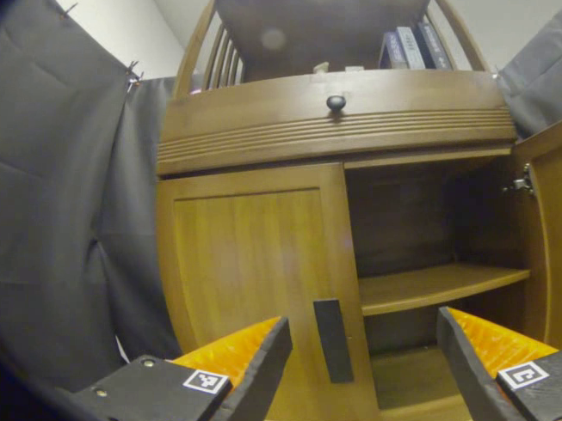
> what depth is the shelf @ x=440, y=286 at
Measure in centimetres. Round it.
38 centimetres
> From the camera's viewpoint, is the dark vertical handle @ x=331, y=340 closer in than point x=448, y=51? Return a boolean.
true
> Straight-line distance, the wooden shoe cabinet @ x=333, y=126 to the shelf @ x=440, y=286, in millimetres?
335 millimetres
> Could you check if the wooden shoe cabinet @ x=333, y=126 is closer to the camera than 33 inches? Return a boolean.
true
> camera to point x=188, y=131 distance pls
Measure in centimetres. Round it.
43 centimetres
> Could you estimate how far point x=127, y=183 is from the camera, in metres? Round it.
1.08 metres
